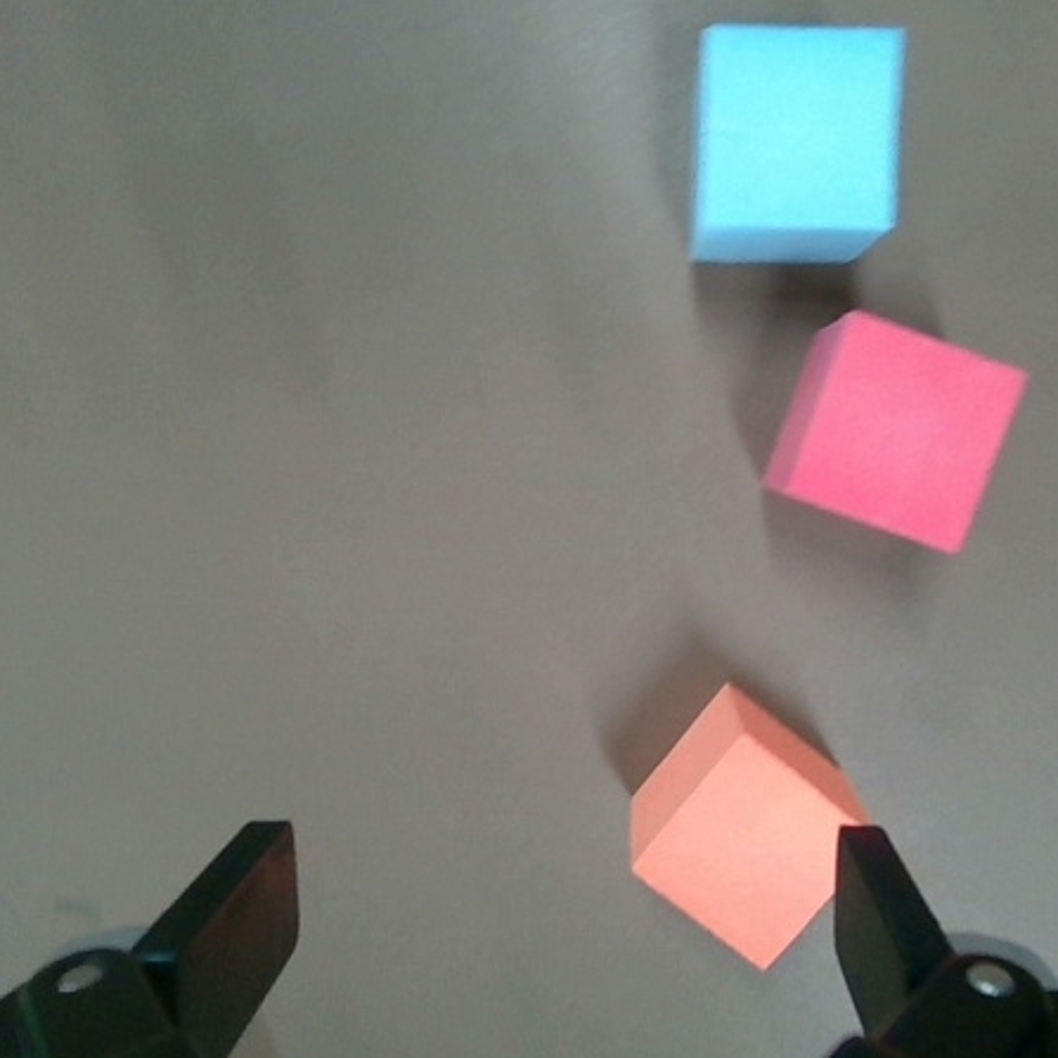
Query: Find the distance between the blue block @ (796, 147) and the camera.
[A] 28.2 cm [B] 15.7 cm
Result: A
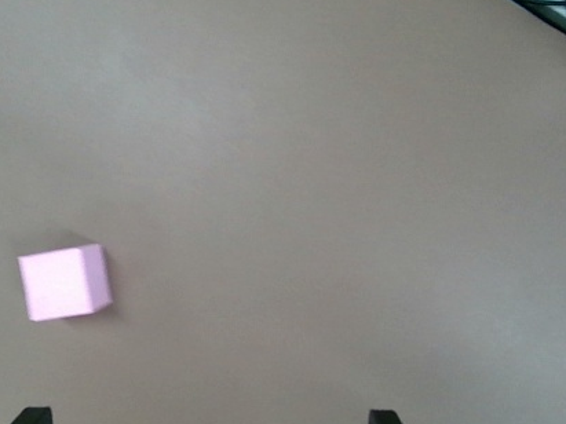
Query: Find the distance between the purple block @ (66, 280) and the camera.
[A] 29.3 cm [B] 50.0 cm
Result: B
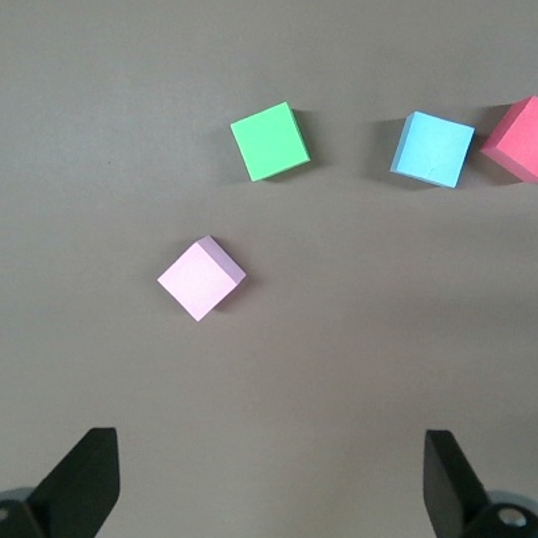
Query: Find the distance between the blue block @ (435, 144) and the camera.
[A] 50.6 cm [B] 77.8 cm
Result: A
